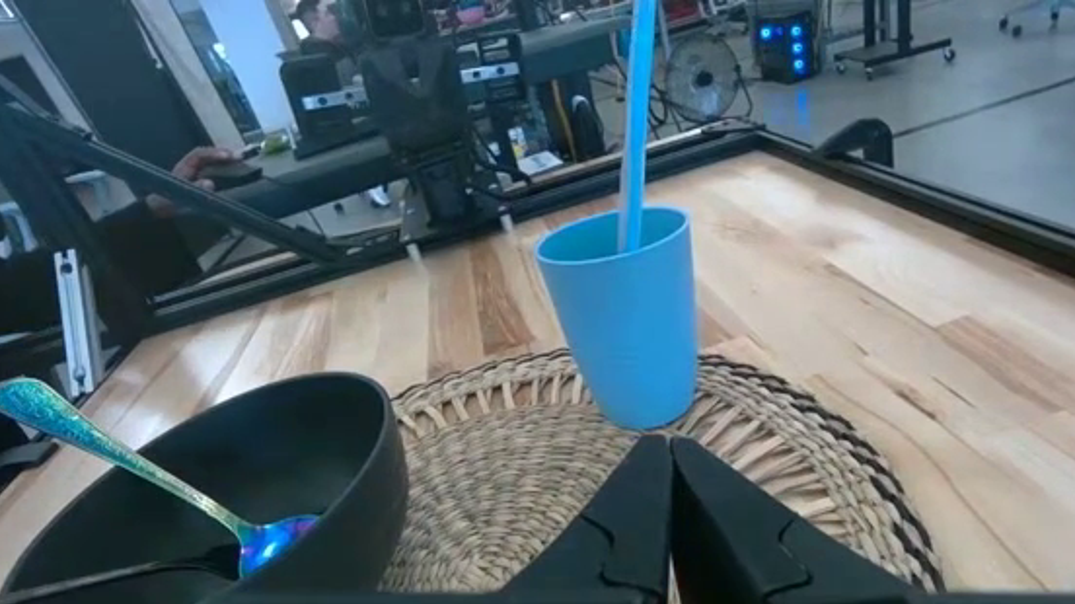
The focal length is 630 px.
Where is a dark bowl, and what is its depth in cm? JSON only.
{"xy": [293, 451], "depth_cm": 32.6}
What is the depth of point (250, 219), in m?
0.68
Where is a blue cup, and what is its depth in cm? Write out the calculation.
Position in the image: (622, 293)
Edge pixels: (566, 333), (694, 307)
Size in the image = √((694 − 566)² + (333 − 307)²) = 131 px
Actual size ≈ 6.6 cm
Distance from the camera = focal length × actual size ÷ size in the image = 630 × 6.6 ÷ 131 = 31.7 cm
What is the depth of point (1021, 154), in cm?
270.4
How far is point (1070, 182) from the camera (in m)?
2.38
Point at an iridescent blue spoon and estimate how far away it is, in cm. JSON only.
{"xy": [30, 402], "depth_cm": 29.3}
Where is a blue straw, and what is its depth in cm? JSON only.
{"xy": [643, 94], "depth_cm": 21.6}
